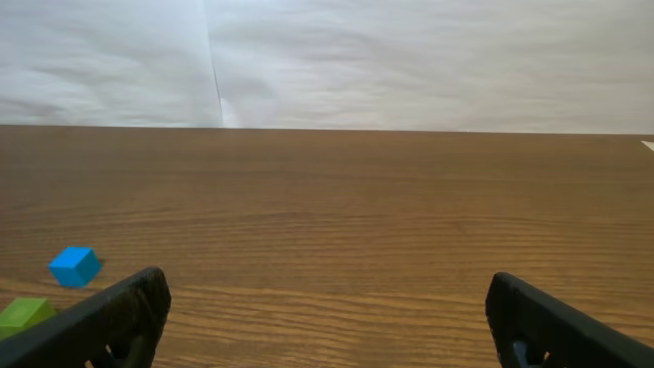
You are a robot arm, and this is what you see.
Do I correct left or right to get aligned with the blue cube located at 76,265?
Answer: Left
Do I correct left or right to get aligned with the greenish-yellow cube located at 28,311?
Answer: Left
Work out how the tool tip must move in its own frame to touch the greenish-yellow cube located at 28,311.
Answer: 24.2cm left, 14.1cm down and 11.1cm forward
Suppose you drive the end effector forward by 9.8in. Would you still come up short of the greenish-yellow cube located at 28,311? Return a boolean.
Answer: False
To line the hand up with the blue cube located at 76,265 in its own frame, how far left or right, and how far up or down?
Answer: 23.7cm left and 13.8cm down
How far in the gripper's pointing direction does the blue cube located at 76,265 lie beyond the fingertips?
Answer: 16.2cm
